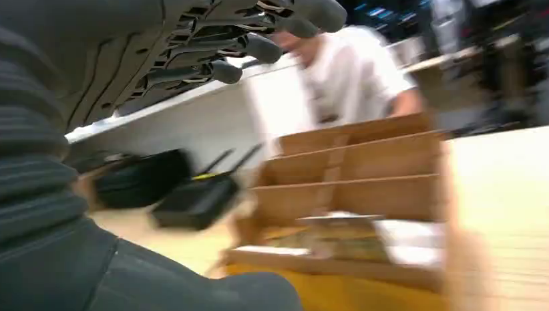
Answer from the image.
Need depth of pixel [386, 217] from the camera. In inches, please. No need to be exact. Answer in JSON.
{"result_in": 10}
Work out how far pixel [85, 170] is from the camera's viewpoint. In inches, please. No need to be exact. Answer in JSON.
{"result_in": 41}
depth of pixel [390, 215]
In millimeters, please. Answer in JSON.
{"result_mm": 262}
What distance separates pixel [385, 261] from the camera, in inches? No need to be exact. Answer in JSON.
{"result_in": 8}
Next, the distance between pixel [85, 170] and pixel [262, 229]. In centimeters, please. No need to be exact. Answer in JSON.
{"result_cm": 98}
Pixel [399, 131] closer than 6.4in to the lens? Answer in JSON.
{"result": false}
